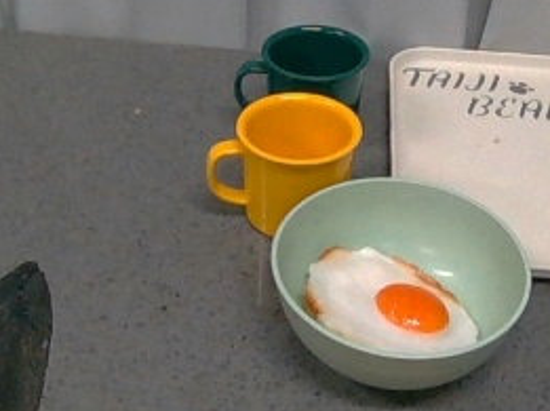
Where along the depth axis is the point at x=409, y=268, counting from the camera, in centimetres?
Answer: 49 centimetres from the camera.
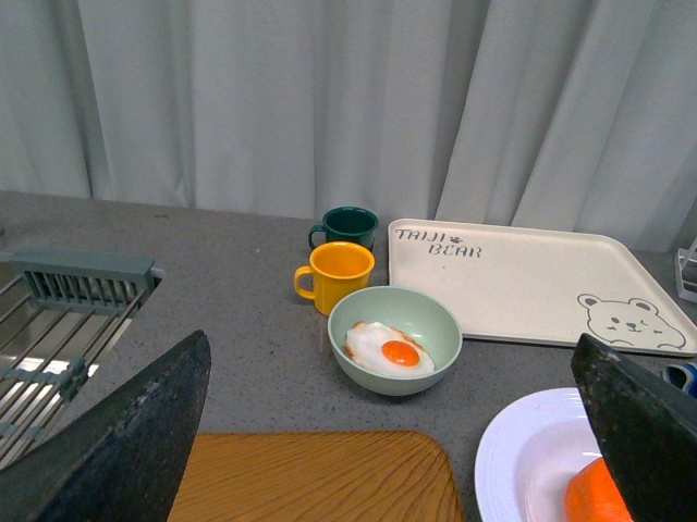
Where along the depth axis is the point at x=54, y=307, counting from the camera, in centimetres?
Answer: 62 centimetres from the camera.
